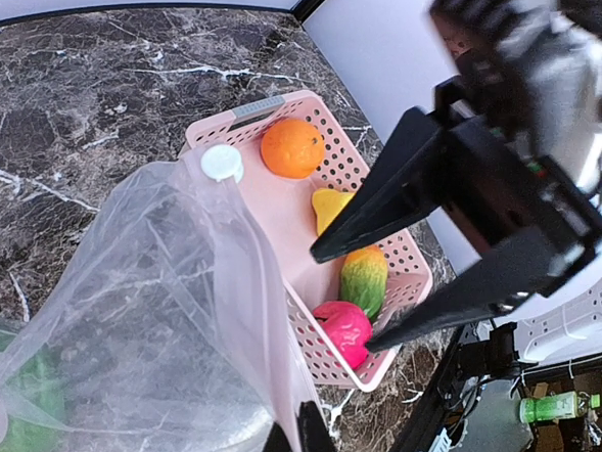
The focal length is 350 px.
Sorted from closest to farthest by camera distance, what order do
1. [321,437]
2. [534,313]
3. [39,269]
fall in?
1. [321,437]
2. [39,269]
3. [534,313]

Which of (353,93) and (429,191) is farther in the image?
(353,93)

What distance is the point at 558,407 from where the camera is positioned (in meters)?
0.60

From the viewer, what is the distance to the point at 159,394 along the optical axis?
25.3 centimetres

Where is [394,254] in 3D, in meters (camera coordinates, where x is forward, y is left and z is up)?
(0.458, -0.125, -0.037)

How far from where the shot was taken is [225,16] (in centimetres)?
50.4

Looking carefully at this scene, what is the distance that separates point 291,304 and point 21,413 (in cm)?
24.6

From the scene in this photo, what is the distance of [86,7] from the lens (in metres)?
0.34

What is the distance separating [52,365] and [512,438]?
90.3 centimetres

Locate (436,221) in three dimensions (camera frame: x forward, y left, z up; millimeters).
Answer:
(701, -286, 10)

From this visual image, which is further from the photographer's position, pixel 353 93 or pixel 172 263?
pixel 353 93

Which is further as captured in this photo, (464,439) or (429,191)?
(464,439)

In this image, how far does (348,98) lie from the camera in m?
0.64

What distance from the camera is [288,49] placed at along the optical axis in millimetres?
580

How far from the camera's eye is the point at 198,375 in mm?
275

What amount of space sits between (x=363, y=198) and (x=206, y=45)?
427 millimetres

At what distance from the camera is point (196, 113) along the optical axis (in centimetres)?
40.0

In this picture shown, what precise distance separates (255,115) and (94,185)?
0.18 m

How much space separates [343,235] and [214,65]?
0.40 m

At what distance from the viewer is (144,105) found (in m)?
0.35

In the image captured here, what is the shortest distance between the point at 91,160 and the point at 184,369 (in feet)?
0.71

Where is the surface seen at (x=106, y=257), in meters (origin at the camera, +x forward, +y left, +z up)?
(0.266, 0.165, -0.026)

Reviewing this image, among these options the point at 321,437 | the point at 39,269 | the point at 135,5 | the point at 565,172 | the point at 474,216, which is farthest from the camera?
the point at 135,5
